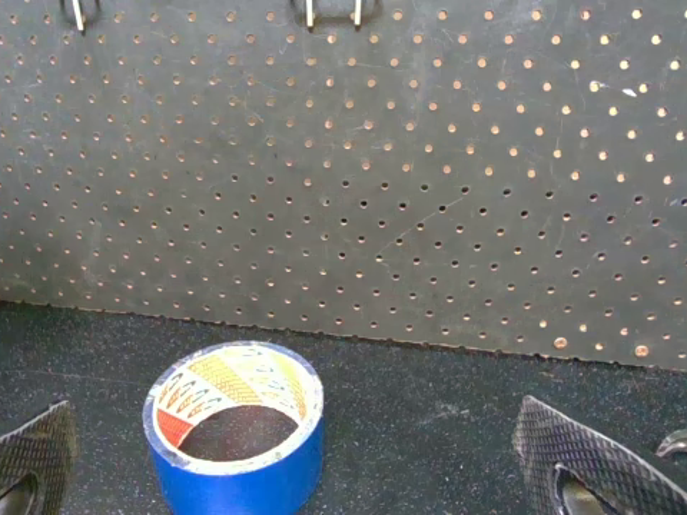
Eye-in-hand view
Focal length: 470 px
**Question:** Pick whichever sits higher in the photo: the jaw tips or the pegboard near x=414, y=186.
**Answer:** the pegboard near x=414, y=186

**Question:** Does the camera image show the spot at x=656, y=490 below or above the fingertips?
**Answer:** below

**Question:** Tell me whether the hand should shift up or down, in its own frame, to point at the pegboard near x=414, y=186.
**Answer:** down

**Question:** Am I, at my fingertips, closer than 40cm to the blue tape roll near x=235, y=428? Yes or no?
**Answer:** yes

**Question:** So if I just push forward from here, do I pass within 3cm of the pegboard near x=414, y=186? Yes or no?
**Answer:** no

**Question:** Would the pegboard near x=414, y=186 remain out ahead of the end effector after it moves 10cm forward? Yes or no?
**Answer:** yes

